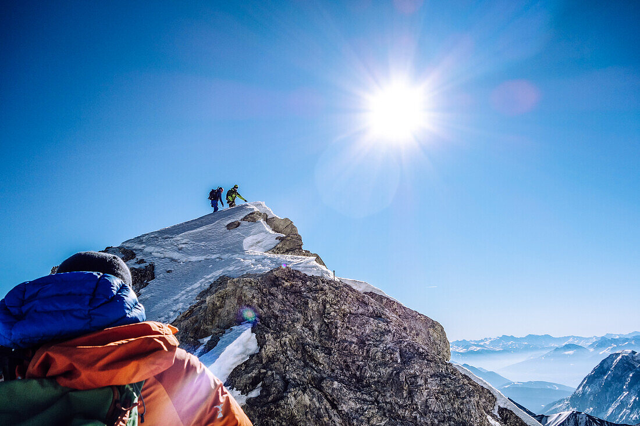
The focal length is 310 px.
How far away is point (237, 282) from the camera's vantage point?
528 inches

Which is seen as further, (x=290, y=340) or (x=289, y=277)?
(x=289, y=277)

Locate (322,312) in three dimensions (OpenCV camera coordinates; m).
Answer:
(0.09, 4.19, 12.92)

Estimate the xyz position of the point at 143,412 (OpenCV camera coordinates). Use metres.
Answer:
(-1.25, 1.42, 2.19)

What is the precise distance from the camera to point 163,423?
2400mm

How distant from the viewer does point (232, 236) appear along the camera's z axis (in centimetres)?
2612

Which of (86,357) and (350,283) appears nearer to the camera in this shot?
(86,357)

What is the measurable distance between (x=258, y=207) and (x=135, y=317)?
31159 millimetres

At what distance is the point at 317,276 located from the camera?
14750 millimetres

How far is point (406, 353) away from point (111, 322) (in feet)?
37.9

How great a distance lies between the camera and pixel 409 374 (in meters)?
10.9

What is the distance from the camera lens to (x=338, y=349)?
11578 millimetres

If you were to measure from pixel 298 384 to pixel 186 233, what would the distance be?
20.2 metres

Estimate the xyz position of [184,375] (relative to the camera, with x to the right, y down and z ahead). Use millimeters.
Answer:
(-1068, 1277, 2428)

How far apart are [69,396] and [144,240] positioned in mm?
26249

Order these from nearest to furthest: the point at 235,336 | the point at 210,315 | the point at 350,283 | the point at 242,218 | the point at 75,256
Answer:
the point at 75,256 → the point at 235,336 → the point at 210,315 → the point at 350,283 → the point at 242,218

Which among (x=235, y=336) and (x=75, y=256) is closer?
(x=75, y=256)

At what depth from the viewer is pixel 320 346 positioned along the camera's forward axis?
1153cm

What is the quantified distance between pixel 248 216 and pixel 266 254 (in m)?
10.2

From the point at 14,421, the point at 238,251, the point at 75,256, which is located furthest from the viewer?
the point at 238,251

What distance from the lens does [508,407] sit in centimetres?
1239

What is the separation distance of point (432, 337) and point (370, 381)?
8038 mm

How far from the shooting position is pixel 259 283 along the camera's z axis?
1340 cm
